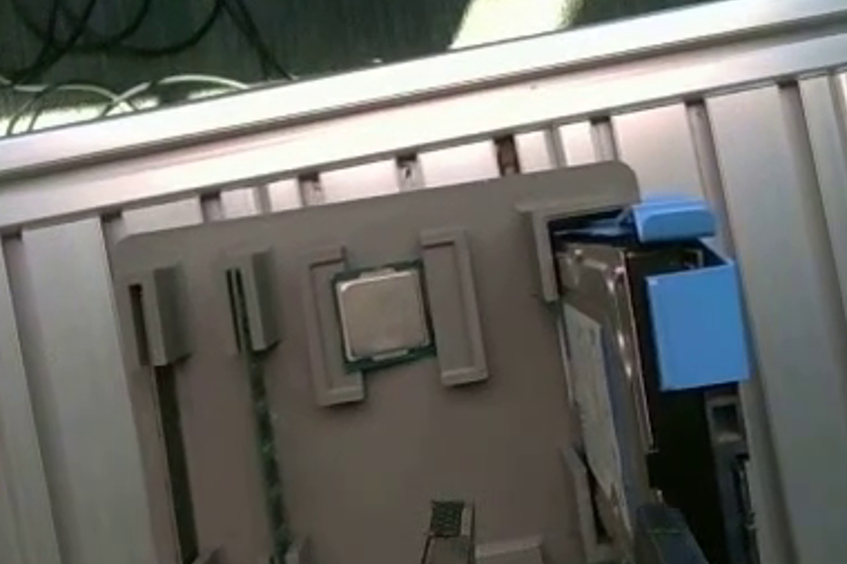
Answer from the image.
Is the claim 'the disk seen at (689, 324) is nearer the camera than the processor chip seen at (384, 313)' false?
no
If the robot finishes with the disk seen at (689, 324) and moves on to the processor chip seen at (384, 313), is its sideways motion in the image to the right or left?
left
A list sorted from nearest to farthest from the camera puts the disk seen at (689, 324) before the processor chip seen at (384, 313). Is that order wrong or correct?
correct
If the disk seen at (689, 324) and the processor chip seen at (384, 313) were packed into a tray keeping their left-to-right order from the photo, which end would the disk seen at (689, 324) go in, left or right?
right
